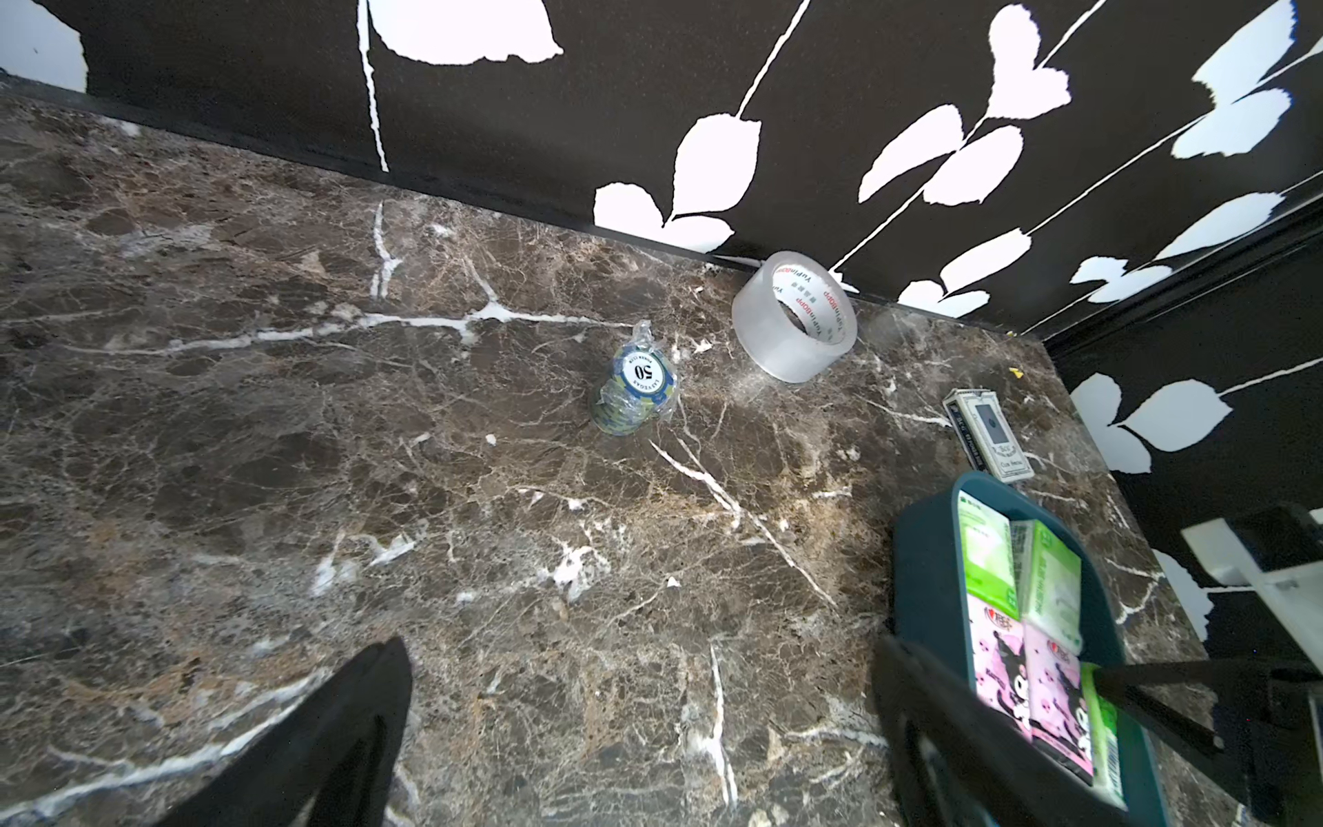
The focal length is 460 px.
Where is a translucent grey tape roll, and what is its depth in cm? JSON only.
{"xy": [792, 282], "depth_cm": 42.4}
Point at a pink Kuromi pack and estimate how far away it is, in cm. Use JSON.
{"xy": [994, 630], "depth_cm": 29.5}
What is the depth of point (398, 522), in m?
0.23
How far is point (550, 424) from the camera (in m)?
0.29
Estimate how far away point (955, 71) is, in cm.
33.7
